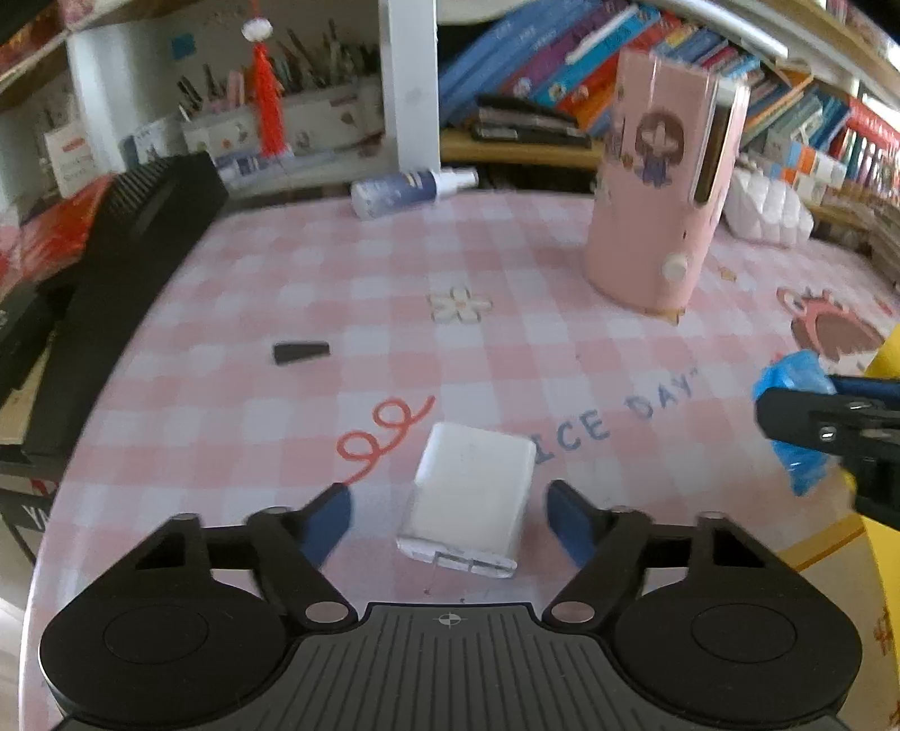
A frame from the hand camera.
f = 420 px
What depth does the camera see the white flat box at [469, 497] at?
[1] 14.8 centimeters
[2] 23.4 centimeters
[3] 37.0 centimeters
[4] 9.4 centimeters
1
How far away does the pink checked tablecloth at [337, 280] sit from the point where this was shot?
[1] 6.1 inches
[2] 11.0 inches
2
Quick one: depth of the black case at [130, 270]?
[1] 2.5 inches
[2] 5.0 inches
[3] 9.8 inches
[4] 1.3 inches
3
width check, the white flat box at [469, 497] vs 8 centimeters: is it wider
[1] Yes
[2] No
2
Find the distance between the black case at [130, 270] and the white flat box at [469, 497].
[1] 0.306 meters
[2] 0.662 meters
1
